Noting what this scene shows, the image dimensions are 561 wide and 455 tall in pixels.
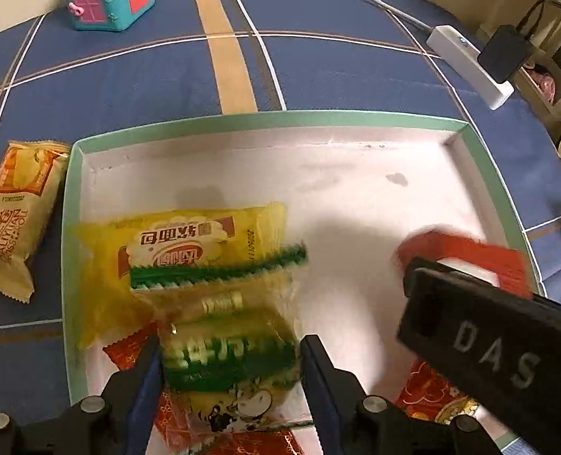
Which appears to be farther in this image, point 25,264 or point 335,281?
point 335,281

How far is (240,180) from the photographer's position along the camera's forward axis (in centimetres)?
19.7

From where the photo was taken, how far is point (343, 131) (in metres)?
0.218

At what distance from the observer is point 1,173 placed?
0.145 metres

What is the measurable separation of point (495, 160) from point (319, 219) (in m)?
0.208

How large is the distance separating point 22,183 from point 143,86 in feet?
0.393

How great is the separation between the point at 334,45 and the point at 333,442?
311 millimetres

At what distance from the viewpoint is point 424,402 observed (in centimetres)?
14.0

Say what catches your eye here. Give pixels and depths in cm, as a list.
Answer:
- shallow green-rimmed tray [269,121]: 19.5 cm
- blue plaid tabletop [136,76]: 22.3 cm

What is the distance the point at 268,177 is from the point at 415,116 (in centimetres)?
11.9

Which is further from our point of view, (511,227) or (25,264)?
(511,227)

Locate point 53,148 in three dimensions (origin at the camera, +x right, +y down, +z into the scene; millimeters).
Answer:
(-133, -51, 159)

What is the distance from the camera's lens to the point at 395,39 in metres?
0.312

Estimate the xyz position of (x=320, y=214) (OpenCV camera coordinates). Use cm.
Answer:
(2.4, -0.8, 19.8)

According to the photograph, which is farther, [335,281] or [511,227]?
[511,227]

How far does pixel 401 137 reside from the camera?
0.233 metres

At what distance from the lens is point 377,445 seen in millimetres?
60

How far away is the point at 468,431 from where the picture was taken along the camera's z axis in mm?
61
